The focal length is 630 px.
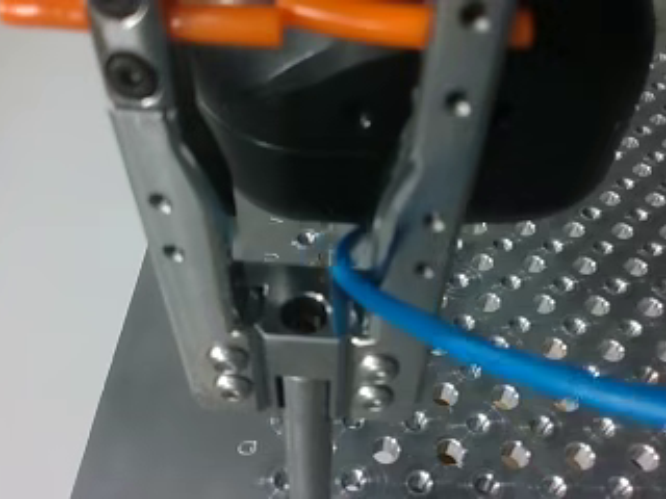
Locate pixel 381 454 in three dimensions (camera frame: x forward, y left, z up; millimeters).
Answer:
(193, -15, -63)

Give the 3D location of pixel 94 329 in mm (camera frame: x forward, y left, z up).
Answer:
(228, 85, -29)

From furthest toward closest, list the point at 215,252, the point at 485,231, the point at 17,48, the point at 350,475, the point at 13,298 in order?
the point at 17,48
the point at 485,231
the point at 13,298
the point at 350,475
the point at 215,252

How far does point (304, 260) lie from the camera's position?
0.249m

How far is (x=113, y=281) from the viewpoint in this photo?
244 millimetres

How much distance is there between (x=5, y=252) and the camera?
25.4 centimetres

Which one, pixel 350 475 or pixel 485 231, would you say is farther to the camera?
pixel 485 231

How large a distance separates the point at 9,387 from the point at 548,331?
0.609 ft

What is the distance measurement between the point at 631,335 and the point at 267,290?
0.607 feet

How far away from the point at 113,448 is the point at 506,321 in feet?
0.457

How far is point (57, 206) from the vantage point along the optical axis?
0.895ft

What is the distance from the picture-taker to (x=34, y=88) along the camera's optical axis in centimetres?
33.5

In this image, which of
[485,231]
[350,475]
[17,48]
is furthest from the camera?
[17,48]

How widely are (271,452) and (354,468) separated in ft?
0.086

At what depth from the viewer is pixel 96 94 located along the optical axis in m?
0.334

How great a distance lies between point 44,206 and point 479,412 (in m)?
0.197

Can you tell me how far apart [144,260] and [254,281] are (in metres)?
0.178

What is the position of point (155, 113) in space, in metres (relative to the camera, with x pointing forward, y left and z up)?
(0.056, 0.015, 0.012)

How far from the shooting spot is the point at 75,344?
0.224 metres

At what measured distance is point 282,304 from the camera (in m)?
0.082

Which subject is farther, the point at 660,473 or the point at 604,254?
the point at 604,254

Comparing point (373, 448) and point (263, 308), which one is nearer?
point (263, 308)

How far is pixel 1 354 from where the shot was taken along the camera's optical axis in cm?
22.1
